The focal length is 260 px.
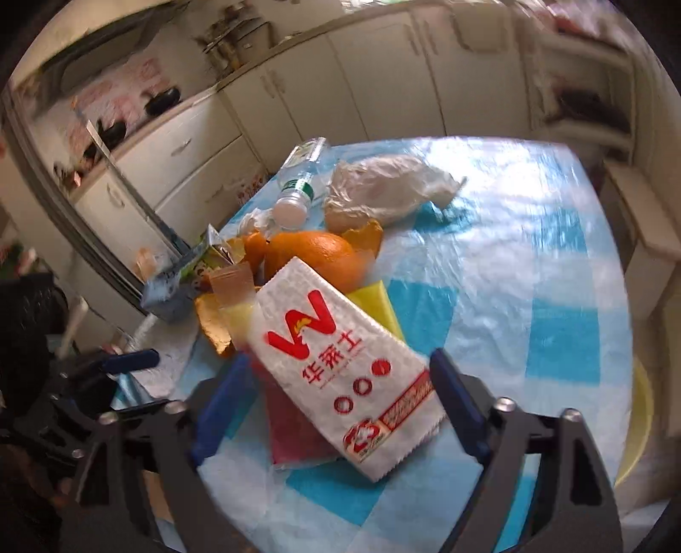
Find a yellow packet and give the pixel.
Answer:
(375, 306)

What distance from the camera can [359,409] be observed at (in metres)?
0.120

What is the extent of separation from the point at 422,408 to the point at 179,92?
1830mm

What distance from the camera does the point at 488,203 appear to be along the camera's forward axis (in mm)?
224

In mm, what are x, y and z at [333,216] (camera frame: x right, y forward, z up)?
(-6, 247, 66)

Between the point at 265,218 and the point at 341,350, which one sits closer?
the point at 341,350

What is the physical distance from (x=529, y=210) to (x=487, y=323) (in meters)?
0.139

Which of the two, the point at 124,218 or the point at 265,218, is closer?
the point at 265,218

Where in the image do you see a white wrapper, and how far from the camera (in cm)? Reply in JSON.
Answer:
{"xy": [341, 370], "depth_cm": 13.0}

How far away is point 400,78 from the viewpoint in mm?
765

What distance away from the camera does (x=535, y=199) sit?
205mm

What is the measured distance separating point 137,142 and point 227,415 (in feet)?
4.430

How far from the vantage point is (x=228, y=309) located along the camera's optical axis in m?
0.155

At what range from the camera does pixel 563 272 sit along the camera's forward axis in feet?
0.490

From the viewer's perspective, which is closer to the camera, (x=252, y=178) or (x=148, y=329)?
(x=148, y=329)

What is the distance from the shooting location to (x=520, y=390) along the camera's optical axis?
0.383 feet

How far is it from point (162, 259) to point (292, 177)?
939 mm

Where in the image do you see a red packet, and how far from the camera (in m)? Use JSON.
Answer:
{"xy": [297, 430], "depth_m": 0.145}

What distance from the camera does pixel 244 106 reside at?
113.0 cm

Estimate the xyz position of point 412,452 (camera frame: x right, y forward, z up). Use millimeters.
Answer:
(39, 119, -92)
